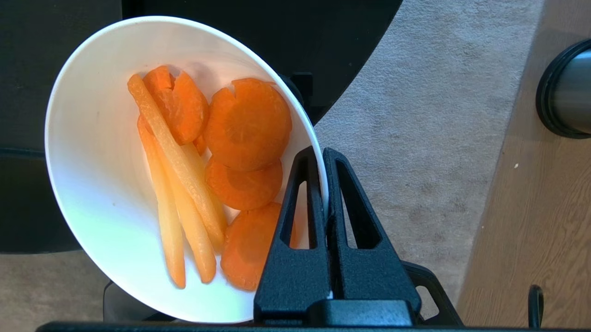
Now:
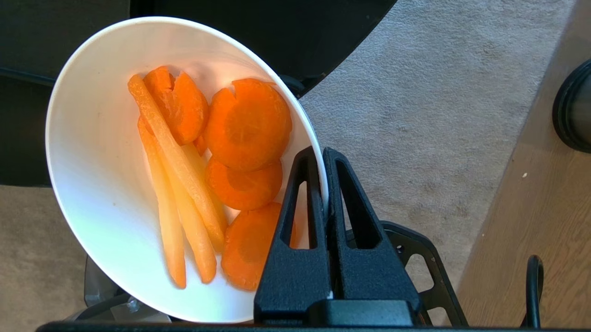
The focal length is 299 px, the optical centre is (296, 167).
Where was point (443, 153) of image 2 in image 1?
[436, 154]
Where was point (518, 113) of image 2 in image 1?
[503, 108]
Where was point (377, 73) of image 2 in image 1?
[363, 84]
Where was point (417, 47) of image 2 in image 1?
[399, 55]
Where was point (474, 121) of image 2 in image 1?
[462, 120]
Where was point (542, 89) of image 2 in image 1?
[524, 82]
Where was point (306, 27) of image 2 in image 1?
[294, 81]
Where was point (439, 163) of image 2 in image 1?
[433, 163]
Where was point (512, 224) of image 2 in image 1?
[510, 213]
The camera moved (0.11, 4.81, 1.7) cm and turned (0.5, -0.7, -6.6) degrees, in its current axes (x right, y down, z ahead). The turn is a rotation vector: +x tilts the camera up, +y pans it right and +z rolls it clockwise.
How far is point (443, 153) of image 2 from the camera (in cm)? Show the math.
Same point in image 1: (436, 154)
Lens distortion: small
With the camera's turn undone = (436, 154) rotated by (-0.5, 0.7, 6.6) degrees = (441, 173)
Disparity in y = 173 - 153 = 20 px
Pixels from centre = 173 - 167 = 6 px
Depth = (focal length * move down - pixels from centre * move ahead) / disparity = (299 * 4.81 - 6 * 1.7) / 20 = (1438.19 - 10.2) / 20 = 1427.99 / 20 = 71.4 cm
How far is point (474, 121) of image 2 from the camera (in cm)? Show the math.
Same point in image 1: (462, 120)
Lens distortion: small
With the camera's turn undone = (462, 120) rotated by (-0.5, 0.7, 6.6) degrees = (471, 142)
Disparity in y = 142 - 121 = 21 px
Pixels from centre = 142 - 167 = -25 px
Depth = (focal length * move down - pixels from centre * move ahead) / disparity = (299 * 4.81 - (-25) * 1.7) / 21 = (1438.19 - (-42.5)) / 21 = 1480.69 / 21 = 70.5 cm
